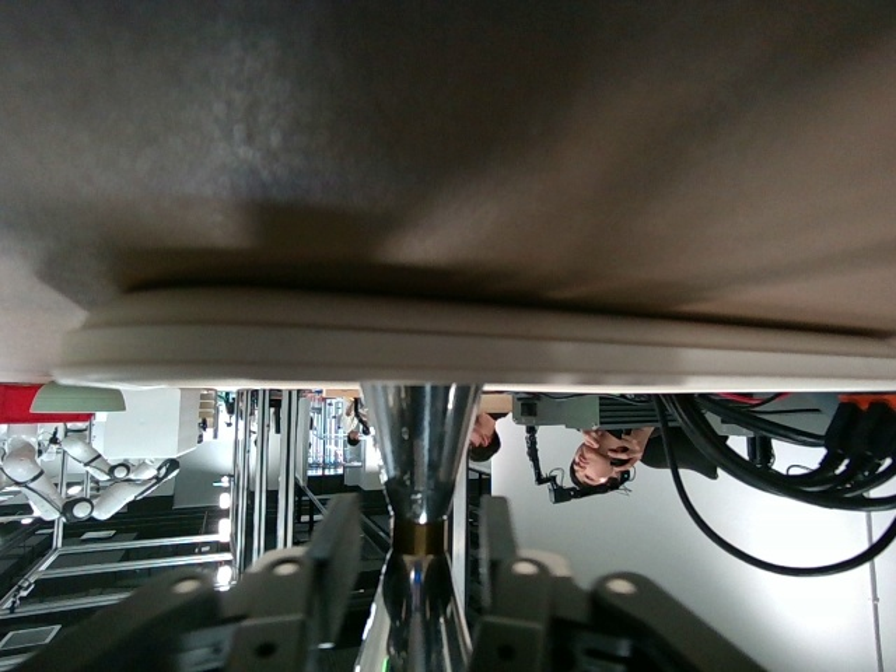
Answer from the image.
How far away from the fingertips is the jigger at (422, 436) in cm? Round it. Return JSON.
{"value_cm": 8}
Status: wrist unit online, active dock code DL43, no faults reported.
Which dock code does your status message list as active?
DL43
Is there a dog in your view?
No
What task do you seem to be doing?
Grasping or placing a metal jigger
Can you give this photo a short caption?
Gripper at a shiny metal jigger, upside-down view
